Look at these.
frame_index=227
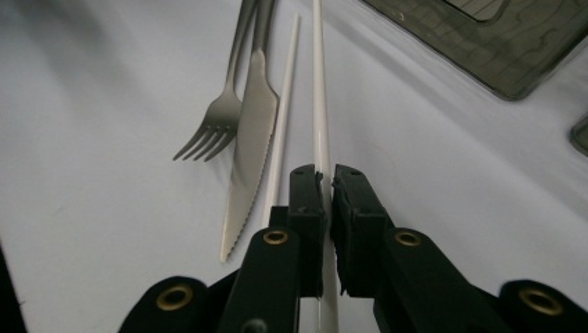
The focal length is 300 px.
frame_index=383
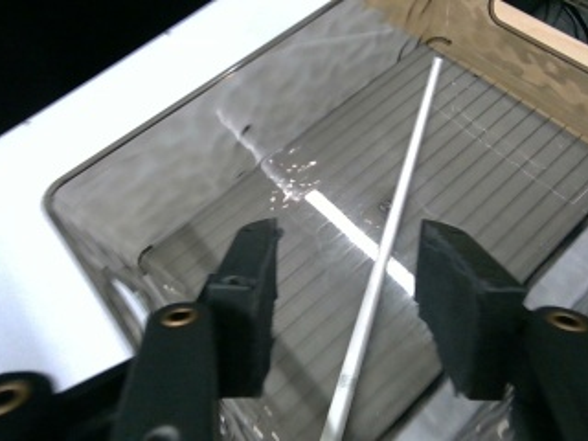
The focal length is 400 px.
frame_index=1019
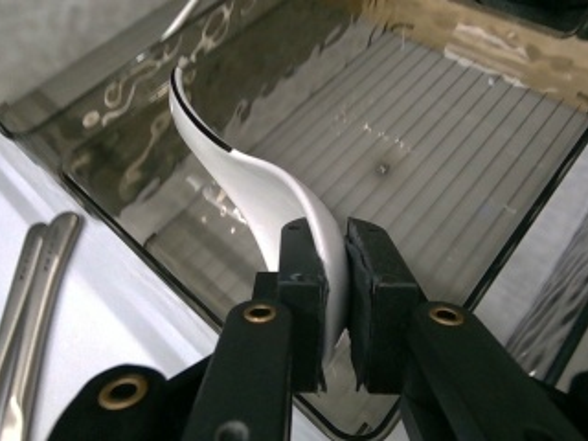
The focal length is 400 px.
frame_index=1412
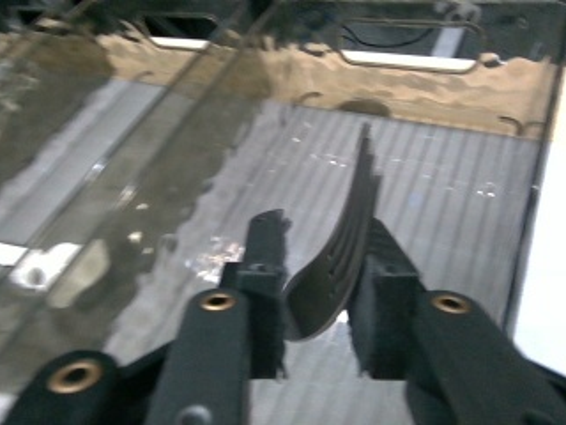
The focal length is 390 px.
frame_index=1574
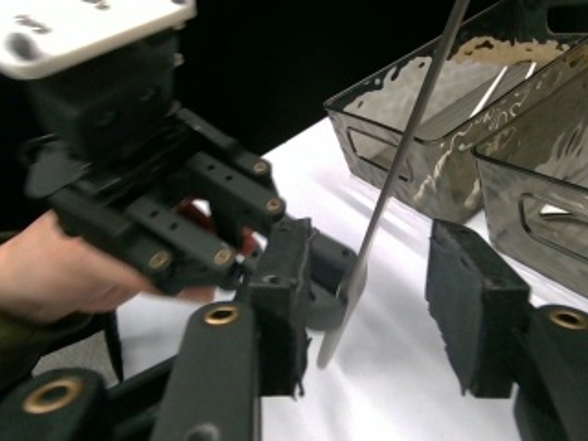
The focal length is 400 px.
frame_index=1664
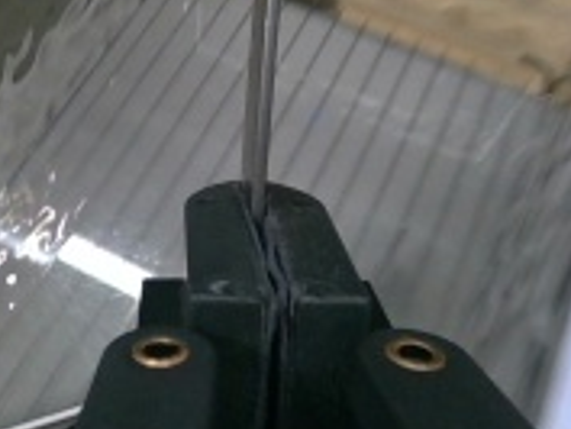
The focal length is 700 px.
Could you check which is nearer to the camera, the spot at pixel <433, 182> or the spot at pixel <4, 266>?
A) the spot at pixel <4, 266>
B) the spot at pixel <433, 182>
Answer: A) the spot at pixel <4, 266>
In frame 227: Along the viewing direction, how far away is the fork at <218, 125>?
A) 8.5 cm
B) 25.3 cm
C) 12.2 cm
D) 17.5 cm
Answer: D) 17.5 cm
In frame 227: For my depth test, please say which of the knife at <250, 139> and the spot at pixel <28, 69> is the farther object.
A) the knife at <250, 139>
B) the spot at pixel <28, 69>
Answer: B) the spot at pixel <28, 69>
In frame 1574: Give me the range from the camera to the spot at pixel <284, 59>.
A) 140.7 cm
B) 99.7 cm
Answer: B) 99.7 cm
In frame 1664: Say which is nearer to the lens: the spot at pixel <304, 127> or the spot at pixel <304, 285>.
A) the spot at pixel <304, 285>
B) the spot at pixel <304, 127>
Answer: A) the spot at pixel <304, 285>
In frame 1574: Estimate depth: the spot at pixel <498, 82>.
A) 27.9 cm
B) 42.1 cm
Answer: B) 42.1 cm
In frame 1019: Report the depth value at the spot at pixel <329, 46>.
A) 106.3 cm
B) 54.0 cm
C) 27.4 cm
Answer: C) 27.4 cm
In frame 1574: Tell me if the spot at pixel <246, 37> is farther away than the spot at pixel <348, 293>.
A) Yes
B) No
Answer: A) Yes
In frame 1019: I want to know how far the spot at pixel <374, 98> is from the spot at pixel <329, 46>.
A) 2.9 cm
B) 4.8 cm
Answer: B) 4.8 cm
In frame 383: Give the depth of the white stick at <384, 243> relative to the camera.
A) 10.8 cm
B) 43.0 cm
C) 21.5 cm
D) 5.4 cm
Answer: C) 21.5 cm
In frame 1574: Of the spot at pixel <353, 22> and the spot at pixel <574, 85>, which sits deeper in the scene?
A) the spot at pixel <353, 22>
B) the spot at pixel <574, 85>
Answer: A) the spot at pixel <353, 22>
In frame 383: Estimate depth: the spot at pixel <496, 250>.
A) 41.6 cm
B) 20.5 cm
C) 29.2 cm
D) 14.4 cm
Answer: B) 20.5 cm
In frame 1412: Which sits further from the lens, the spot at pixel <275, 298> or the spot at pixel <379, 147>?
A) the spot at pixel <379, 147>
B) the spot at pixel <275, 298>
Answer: A) the spot at pixel <379, 147>
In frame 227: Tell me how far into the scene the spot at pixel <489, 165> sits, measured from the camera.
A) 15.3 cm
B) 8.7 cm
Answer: A) 15.3 cm
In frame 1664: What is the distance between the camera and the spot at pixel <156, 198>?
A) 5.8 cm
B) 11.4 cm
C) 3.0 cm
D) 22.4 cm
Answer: D) 22.4 cm
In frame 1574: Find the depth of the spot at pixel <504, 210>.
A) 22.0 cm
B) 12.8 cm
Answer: A) 22.0 cm
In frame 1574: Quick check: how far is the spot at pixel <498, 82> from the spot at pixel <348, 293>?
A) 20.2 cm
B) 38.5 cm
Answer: B) 38.5 cm
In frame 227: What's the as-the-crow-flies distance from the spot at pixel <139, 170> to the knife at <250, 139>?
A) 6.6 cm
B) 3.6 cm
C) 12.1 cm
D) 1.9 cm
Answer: A) 6.6 cm
